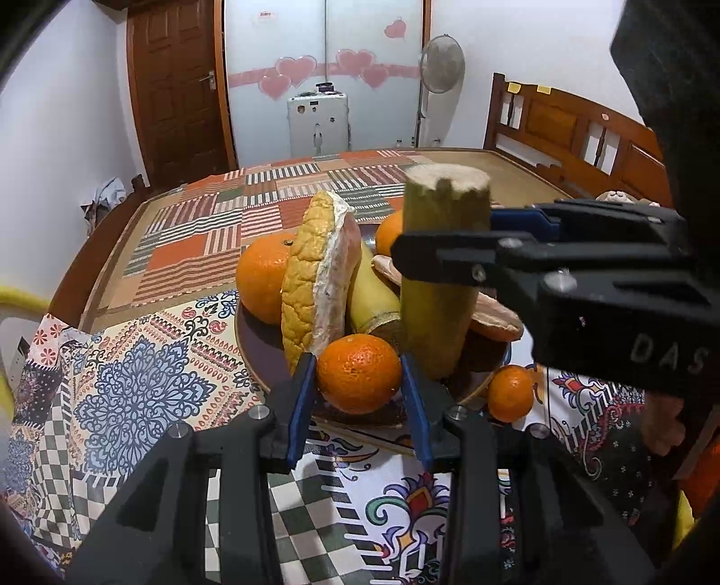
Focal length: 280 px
Estimate how far the pomelo wedge at [315, 275] lies from the dark round plate at [252, 347] in the physical scene. (in centimetres)
=> Just about 7.0 cm.
When you look at this photo, can you tell me which of the two, the banana at [369, 297] or the small orange at [359, 374], is positioned farther away from the camera that took it?
=> The banana sits farther back.
In this image, which is closer: the pomelo wedge at [315, 275] or the surface at [336, 104]?
=> I'd say the pomelo wedge at [315, 275].
How far does the camera sit from the suitcase at [318, 119] (centimetres)?
=> Looks like 139.5 cm.
Judge whether the patterned cloth at [135, 387] lies more than 6 cm away from the camera. Reply YES or NO.
=> YES
Say the depth of the dark round plate at [252, 347]. (in centimetres)
=> 16.1 cm from the camera.
Is the surface at [424, 376] less than 14 cm from the camera? Reply YES or NO.
=> YES
